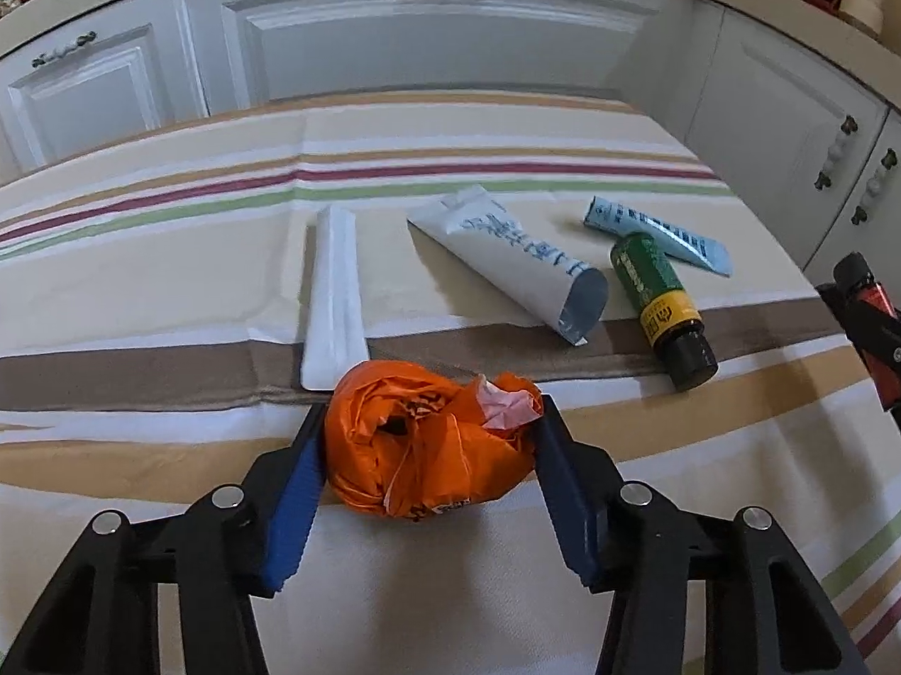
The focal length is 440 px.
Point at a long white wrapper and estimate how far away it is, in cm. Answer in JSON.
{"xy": [556, 286], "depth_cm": 13.9}
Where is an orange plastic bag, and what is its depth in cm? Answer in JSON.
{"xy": [414, 442], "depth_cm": 9.4}
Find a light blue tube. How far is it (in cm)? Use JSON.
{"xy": [615, 218], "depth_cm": 19.5}
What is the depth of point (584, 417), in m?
0.140
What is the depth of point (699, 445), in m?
0.130
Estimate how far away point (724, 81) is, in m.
0.527
